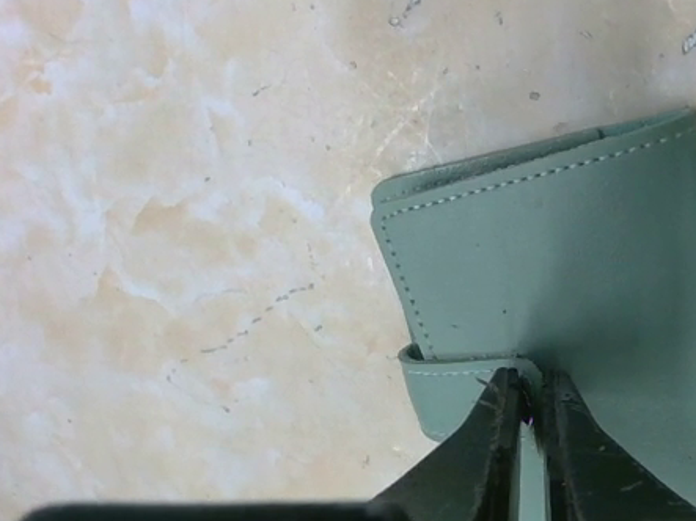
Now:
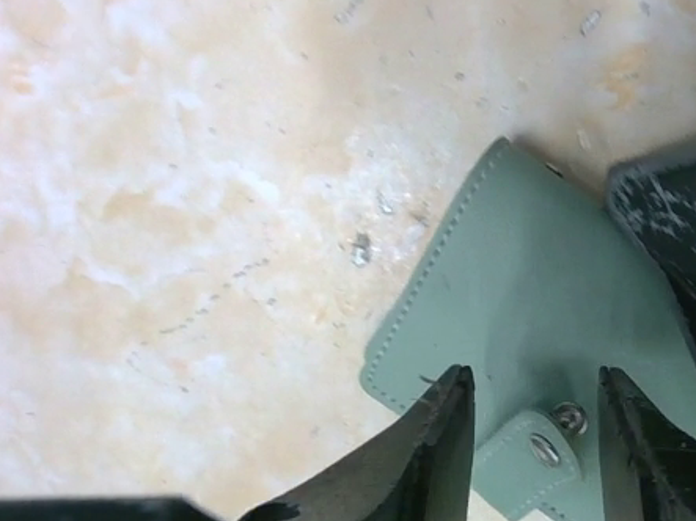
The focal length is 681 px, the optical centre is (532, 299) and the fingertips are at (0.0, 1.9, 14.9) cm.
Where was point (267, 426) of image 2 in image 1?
[314, 452]
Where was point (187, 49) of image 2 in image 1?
[220, 50]
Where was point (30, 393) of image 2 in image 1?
[68, 401]
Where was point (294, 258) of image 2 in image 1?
[342, 285]
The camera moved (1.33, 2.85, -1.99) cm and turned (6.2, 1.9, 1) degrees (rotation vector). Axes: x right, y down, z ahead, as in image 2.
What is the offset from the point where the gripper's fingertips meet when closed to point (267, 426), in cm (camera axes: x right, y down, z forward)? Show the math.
Same point in image 1: (314, 452)
Lens distortion: small
Corrected for the turn = (314, 452) rotated by (-6.2, -1.9, -1) degrees = (285, 538)
Shift in y = 538 − 426 = 112 px
Pixels from centre = 538 − 299 = 239 px
Depth = (focal length × move down − pixels from centre × move ahead) ÷ shift = (681 × 2.85 − 239 × (-1.99)) ÷ 112 = (1940.85 − (-475.61)) ÷ 112 = 2416.46 ÷ 112 = 21.6 cm
Right of the camera = (x − centre x) × depth ÷ focal length = (267 − 532) × 21.6 ÷ 681 = -8.4 cm
Down from the camera = (y − centre y) × depth ÷ focal length = (426 − 299) × 21.6 ÷ 681 = 4.0 cm
Offset = (right, down, depth) − fingertips = (-8.4, 4.0, 21.6) − (0.0, 1.9, 14.9) = (-8.4, 2.1, 6.7) cm
Would closing now pinch that exact spot? no
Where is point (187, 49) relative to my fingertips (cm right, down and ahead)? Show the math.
Same point in image 1: (220, 50)
Lens distortion: small
Corrected for the turn = (220, 50) rotated by (-6.2, -1.9, -1) degrees = (199, 133)
Shift in y = 133 − 49 = 84 px
Pixels from centre = 133 − 299 = -166 px
Depth = (focal length × move down − pixels from centre × move ahead) ÷ shift = (681 × 2.85 − (-166) × (-1.99)) ÷ 84 = (1940.85 − 330.34) ÷ 84 = 1610.51 ÷ 84 = 19.2 cm
Right of the camera = (x − centre x) × depth ÷ focal length = (187 − 532) × 19.2 ÷ 681 = -9.7 cm
Down from the camera = (y − centre y) × depth ÷ focal length = (49 − 299) × 19.2 ÷ 681 = -7.0 cm
Offset = (right, down, depth) − fingertips = (-9.7, -7.0, 19.2) − (0.0, 1.9, 14.9) = (-9.7, -8.9, 4.3) cm
Would closing now pinch that exact spot? no
